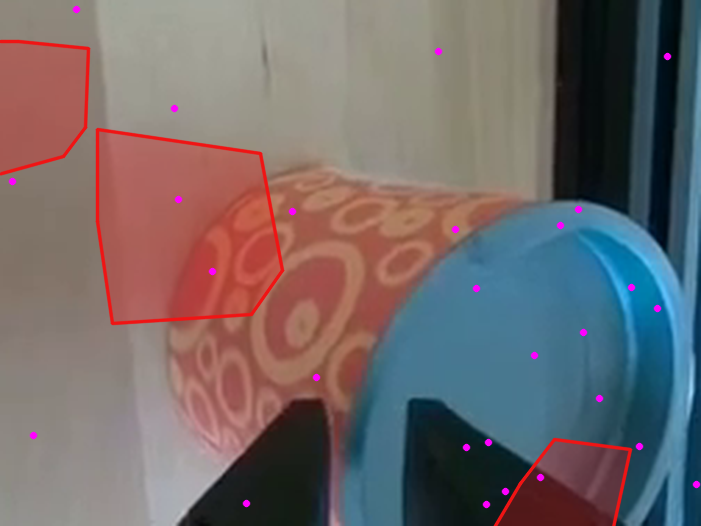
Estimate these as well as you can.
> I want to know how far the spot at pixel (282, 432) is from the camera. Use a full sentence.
Measured from the camera, the spot at pixel (282, 432) is 3.6 inches away.
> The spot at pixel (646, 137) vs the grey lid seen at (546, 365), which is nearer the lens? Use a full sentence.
Out of the spot at pixel (646, 137) and the grey lid seen at (546, 365), closest to the camera is the grey lid seen at (546, 365).
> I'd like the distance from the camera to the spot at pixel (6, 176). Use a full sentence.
The depth of the spot at pixel (6, 176) is 5.2 inches.
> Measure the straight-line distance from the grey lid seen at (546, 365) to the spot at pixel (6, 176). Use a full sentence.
The distance from the grey lid seen at (546, 365) to the spot at pixel (6, 176) is 3.3 inches.
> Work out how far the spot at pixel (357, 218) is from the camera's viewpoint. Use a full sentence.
From the viewpoint of this photo, the spot at pixel (357, 218) is 5.0 inches away.
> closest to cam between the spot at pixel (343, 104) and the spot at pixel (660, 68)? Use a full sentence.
Between the spot at pixel (343, 104) and the spot at pixel (660, 68), the one more in the foreground is the spot at pixel (343, 104).
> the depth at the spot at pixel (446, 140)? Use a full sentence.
Seen from the camera, the spot at pixel (446, 140) lies at a depth of 7.1 inches.
